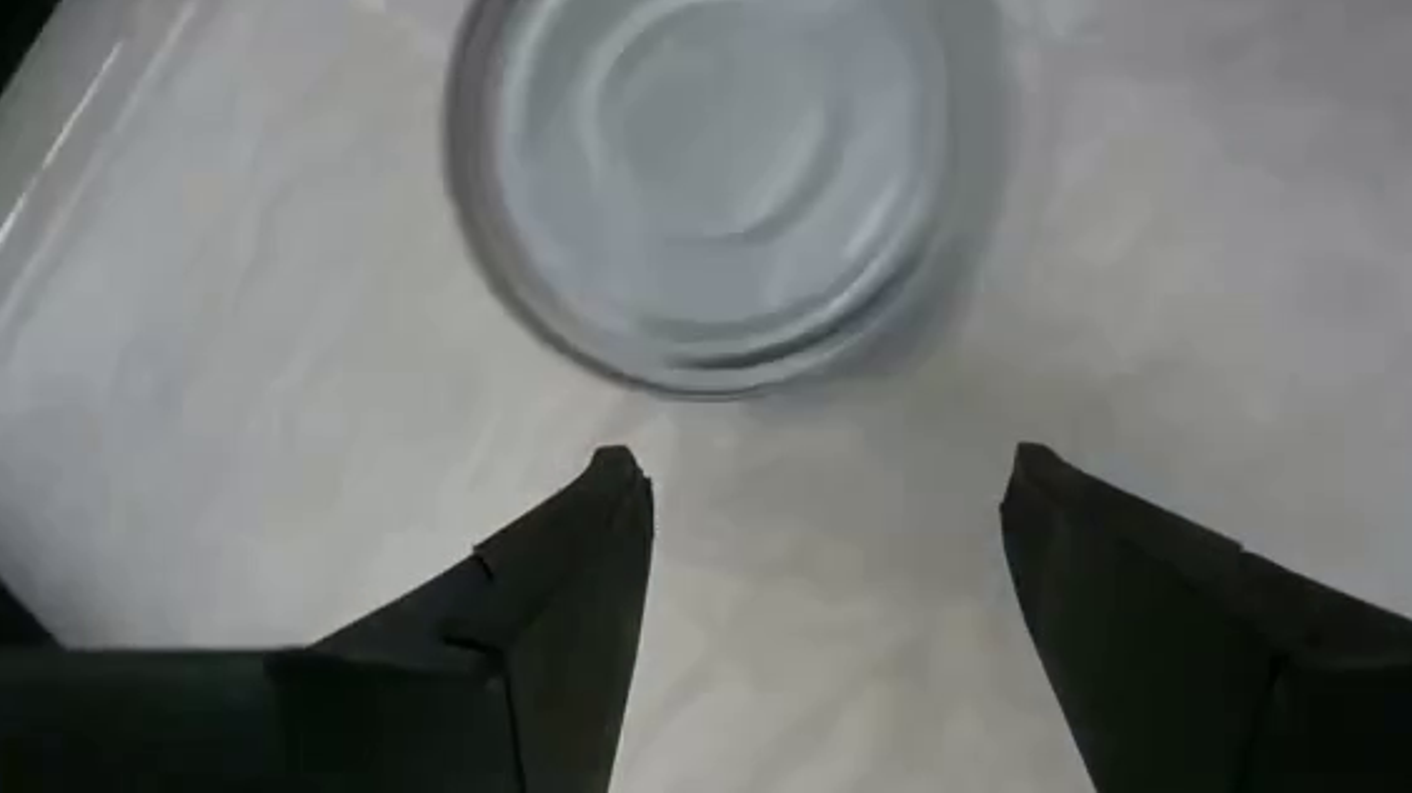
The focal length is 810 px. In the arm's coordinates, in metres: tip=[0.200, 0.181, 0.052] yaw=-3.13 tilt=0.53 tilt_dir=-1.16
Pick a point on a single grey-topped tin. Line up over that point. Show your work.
Single grey-topped tin: at (722, 131)
Where the gripper would land: (857, 483)
Offset right in the image ≈ -0.024 m
Offset up in the image ≈ 0.067 m
Image right, in the arm's axes = (cos(yaw), sin(yaw)) = (cos(-3.13), sin(-3.13)) = (-1.000, -0.012)
Image up, in the arm's axes = (-sin(yaw), cos(yaw)) = (0.012, -1.000)
Move = offset right × image right + offset up × image up = -0.024 × (-1.000, -0.012) + 0.067 × (0.012, -1.000) = (0.025, -0.067) m
New position = tip + move = (0.200, 0.181) + (0.025, -0.067) = (0.225, 0.114) m
Length of the move = √(0.025² + (-0.067)²) = 0.072 m
Already lined up (within 0.02 m)? 0.072 ≥ 0.02, so no
